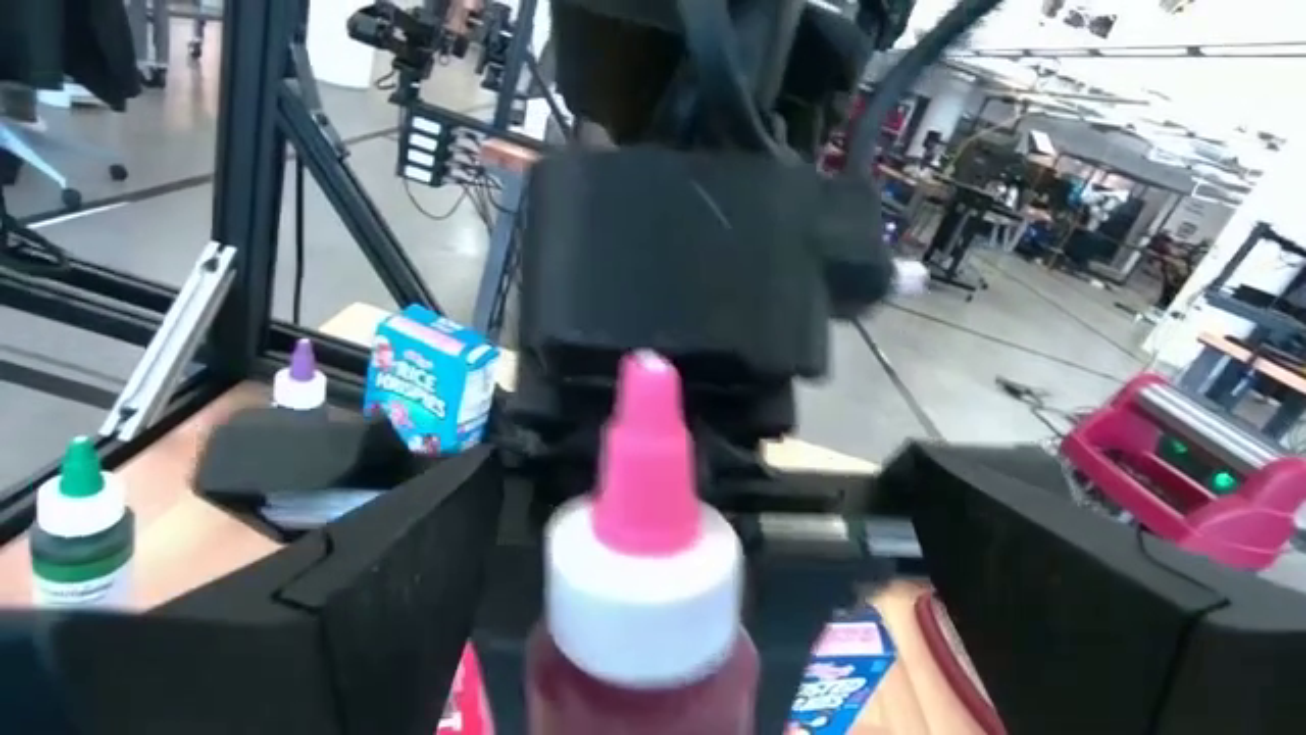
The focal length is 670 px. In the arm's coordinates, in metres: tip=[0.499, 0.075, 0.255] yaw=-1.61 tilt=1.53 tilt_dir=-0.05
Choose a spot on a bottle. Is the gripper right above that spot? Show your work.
Bottle: pixel (643, 582)
Going straight down, the gripper lands at: (713, 475)
Error right in the image ≈ -0.010 m
Error up in the image ≈ -0.024 m
Image right, in the arm's axes = (cos(yaw), sin(yaw)) = (cos(-1.61), sin(-1.61)) = (-0.039, -0.999)
Image up, in the arm's axes = (-sin(yaw), cos(yaw)) = (0.999, -0.039)
Move = error right × image right + error up × image up = -0.010 × (-0.039, -0.999) + (-0.024) × (0.999, -0.039) = (-0.024, 0.011) m
Target = tip + move = (0.499, 0.075) + (-0.024, 0.011) = (0.475, 0.086) m
Distance to move = √((-0.024)² + 0.011²) = 0.026 m
Lined up (within 0.02 m)? 0.026 ≥ 0.02, so no
